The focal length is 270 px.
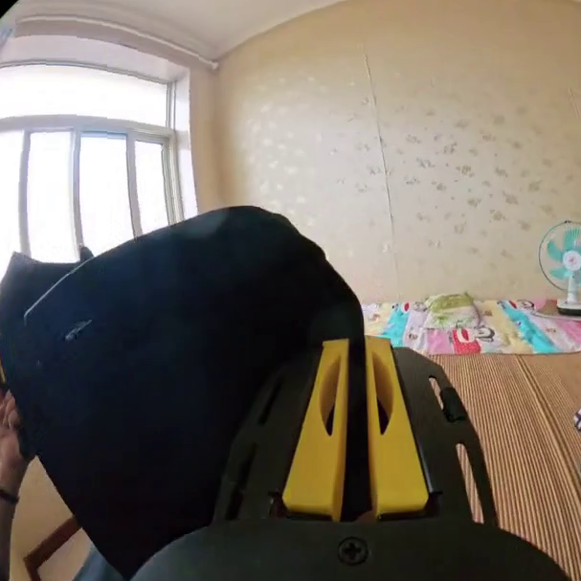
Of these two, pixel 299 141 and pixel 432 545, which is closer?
pixel 432 545

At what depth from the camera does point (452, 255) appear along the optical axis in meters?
1.58

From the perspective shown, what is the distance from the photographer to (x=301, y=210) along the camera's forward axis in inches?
81.30

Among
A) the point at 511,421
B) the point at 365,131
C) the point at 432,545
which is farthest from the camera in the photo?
the point at 365,131

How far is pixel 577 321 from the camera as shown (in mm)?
852

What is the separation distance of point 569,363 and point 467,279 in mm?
1026

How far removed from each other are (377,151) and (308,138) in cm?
53.4

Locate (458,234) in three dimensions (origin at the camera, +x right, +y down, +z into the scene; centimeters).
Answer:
(108.2, -42.0, 153.4)

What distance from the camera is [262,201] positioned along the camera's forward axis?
221.0cm

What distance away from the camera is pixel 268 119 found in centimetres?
201.5

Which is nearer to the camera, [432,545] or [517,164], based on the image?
[432,545]

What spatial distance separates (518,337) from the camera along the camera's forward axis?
90.4 cm

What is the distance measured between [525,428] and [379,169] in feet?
5.76

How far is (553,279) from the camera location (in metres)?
1.07

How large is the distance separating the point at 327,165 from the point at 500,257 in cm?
137.4

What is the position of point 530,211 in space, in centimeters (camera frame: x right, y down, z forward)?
(149.6, -61.4, 125.4)

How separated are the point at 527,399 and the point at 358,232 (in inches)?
61.17

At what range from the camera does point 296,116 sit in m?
1.91

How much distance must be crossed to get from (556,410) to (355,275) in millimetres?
1588

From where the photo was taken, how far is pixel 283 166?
80.80 inches

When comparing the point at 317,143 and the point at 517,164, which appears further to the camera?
the point at 317,143

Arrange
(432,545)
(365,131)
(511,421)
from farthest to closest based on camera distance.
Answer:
(365,131), (511,421), (432,545)

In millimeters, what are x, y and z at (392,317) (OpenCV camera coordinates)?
(619, 153, 1539)
